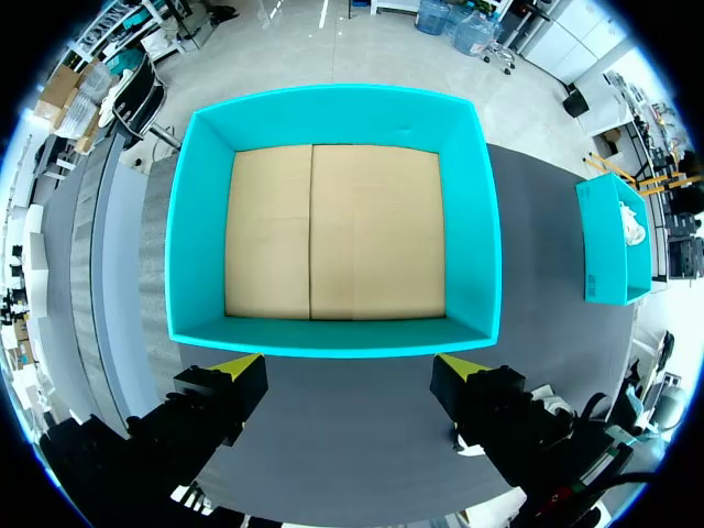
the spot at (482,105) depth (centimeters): 102.5
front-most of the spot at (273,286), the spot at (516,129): spot at (273,286)
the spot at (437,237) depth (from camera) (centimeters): 34.7
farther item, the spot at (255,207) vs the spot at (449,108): spot at (255,207)
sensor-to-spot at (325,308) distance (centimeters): 34.2
